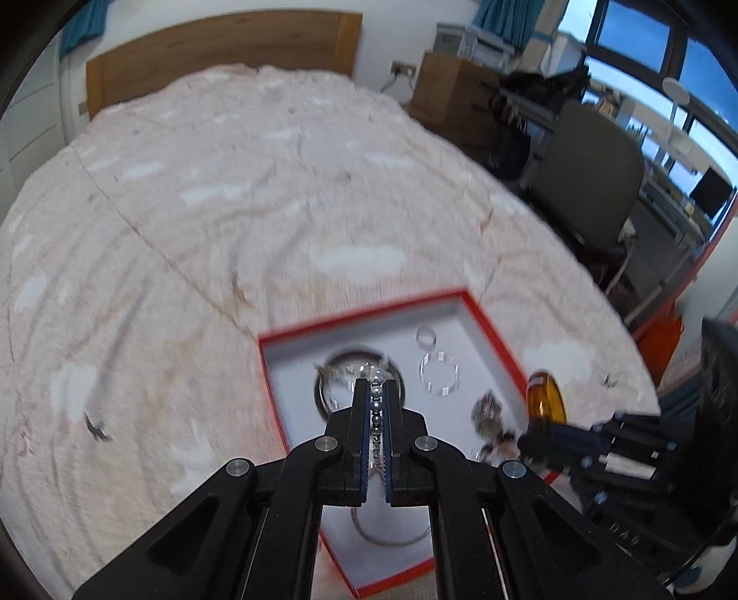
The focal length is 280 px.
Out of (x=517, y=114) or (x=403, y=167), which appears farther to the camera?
(x=517, y=114)

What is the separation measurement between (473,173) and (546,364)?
0.427 m

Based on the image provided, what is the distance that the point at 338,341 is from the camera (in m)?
0.242

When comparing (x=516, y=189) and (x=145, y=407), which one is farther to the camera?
(x=516, y=189)

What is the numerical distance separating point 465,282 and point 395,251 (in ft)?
0.302

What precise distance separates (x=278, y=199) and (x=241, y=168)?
0.143m

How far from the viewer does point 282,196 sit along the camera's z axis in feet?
1.255

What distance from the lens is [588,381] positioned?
265 millimetres

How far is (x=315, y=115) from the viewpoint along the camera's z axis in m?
0.670

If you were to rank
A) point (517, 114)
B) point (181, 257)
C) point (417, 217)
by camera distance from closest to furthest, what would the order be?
point (181, 257) → point (417, 217) → point (517, 114)

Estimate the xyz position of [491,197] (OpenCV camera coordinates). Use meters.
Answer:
(0.213, -0.216, 0.464)

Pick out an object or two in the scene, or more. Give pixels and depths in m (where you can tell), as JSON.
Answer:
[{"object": "grey chair", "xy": [586, 175], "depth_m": 0.678}, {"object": "silver bead necklace", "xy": [376, 396]}]

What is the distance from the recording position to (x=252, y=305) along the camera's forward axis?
0.252 meters

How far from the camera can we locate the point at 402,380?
24.3 centimetres

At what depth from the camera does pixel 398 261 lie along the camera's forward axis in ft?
1.071

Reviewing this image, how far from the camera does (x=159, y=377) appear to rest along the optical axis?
0.617 ft

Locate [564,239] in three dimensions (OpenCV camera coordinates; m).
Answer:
(0.686, -0.273, 0.847)

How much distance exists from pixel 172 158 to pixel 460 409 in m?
0.691
